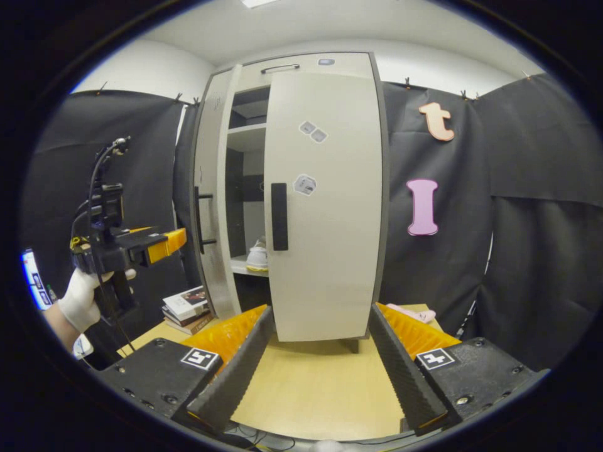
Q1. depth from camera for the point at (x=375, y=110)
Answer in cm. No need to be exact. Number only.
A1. 37

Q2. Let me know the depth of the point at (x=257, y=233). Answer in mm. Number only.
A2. 820

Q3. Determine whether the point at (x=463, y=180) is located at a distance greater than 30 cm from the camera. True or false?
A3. true

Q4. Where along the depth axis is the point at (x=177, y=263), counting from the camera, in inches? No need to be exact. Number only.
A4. 47

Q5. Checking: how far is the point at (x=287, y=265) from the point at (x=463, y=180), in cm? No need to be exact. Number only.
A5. 98

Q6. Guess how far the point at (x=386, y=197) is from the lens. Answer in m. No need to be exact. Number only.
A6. 0.41

